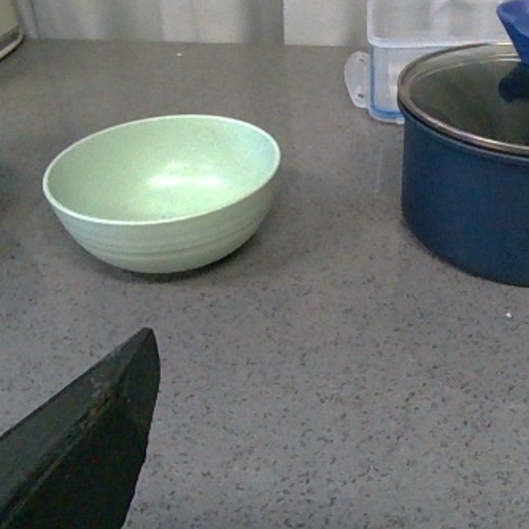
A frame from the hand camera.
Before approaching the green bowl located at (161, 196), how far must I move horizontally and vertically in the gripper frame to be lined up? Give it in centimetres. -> 13.8cm to the left and 13.7cm down
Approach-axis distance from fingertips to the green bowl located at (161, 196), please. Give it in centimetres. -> about 29.3cm
